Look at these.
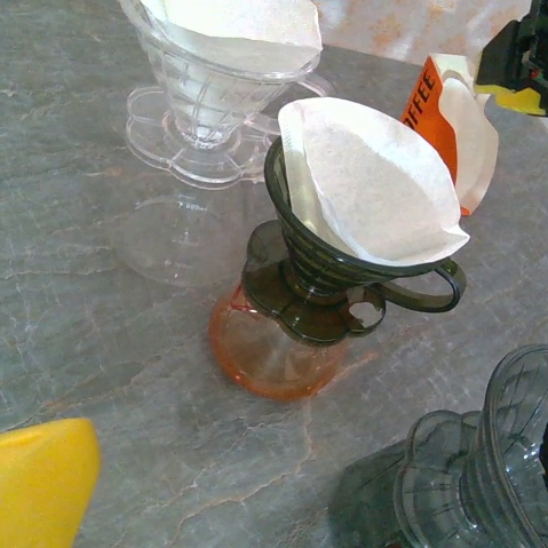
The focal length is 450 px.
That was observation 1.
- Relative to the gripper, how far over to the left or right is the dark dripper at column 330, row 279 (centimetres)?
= 0.6 right
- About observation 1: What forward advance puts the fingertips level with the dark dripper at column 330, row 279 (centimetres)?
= 13.7
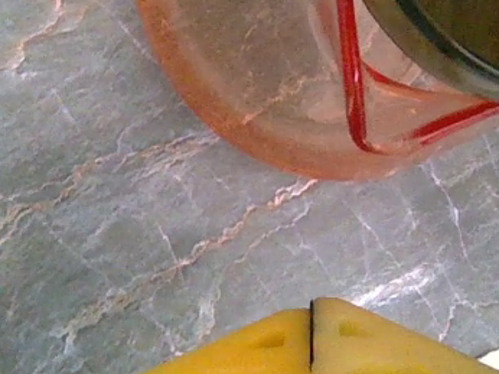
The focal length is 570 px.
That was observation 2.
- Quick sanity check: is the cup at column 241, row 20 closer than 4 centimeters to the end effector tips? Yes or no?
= no
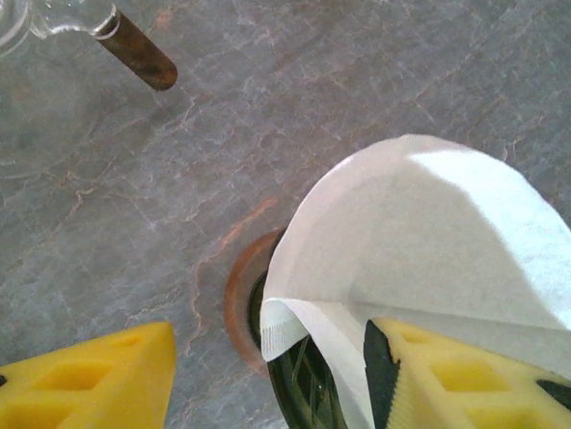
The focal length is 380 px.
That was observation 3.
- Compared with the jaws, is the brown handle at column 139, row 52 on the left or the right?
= left
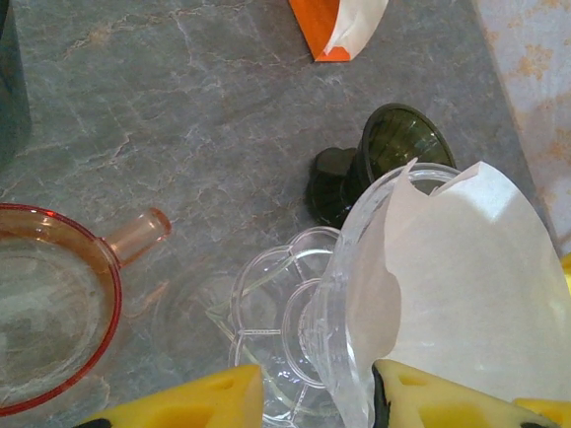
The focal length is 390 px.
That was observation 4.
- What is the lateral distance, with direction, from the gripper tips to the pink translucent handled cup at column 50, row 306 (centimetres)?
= 14.8 left
